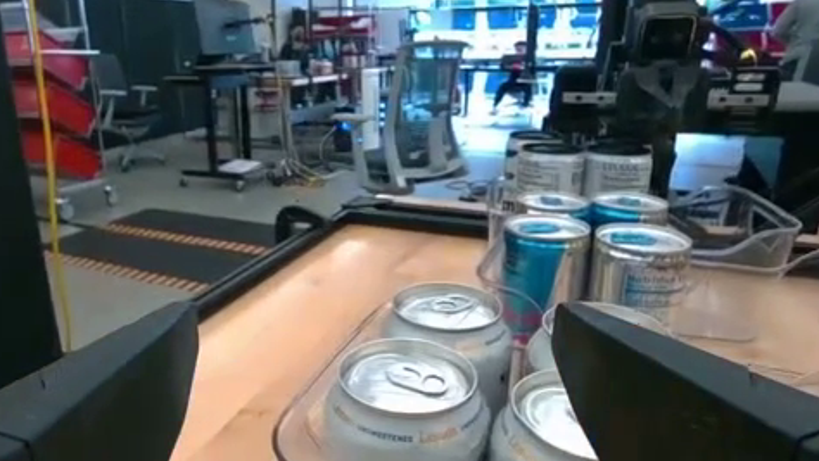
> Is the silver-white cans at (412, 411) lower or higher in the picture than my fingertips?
lower
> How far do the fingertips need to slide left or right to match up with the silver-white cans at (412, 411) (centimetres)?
1.6 cm right
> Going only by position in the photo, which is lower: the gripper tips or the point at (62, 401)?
the point at (62, 401)
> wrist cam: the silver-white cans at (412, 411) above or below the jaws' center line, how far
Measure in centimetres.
7.3 cm down
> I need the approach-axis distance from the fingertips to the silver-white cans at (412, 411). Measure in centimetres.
6.6 cm
